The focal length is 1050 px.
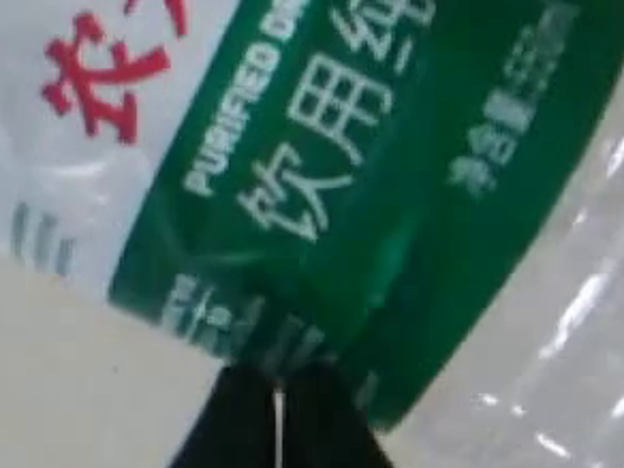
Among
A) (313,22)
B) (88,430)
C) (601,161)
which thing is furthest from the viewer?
(88,430)

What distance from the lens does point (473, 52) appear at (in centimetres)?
10.9

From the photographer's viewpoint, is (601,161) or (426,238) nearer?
(426,238)

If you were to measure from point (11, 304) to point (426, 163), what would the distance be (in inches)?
3.79

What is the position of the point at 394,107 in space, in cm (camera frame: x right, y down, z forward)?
(0.9, -1.3, 11.0)

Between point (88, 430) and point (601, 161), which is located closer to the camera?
point (601, 161)

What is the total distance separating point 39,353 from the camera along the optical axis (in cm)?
18.4

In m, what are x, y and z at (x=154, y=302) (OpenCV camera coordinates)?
(-0.019, 0.008, 0.127)

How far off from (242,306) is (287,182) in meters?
0.017

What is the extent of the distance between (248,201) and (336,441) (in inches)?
1.16

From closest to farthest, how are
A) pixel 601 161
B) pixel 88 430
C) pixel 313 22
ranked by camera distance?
pixel 313 22, pixel 601 161, pixel 88 430

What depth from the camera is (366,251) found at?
0.380 feet

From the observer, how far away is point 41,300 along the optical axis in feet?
0.591

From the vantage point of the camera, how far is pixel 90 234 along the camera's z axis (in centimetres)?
12.3

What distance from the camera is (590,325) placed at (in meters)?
0.165

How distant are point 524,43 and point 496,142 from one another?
11 millimetres

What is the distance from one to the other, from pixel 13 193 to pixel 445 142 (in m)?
0.050

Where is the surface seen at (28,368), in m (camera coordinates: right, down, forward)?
(-0.050, 0.023, 0.186)

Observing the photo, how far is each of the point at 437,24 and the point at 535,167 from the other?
1.8cm

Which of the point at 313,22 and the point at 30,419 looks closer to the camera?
the point at 313,22

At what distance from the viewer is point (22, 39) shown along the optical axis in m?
0.112

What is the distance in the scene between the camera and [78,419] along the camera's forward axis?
0.619 feet

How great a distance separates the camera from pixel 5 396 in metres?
0.189
